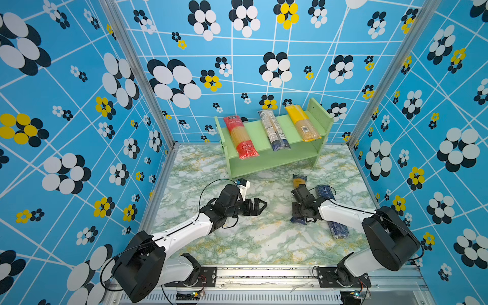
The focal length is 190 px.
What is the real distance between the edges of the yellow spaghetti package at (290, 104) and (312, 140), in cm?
25.9
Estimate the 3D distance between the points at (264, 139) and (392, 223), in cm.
55.4
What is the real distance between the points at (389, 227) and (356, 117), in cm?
79.2
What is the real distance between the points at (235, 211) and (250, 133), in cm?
37.5
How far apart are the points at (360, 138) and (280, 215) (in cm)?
71.5
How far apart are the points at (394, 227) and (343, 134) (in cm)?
83.2
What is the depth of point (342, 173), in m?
1.08
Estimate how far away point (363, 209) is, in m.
0.52
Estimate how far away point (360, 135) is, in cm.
116.5
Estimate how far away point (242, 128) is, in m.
0.89
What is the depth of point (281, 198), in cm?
98.1
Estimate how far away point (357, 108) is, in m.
1.06
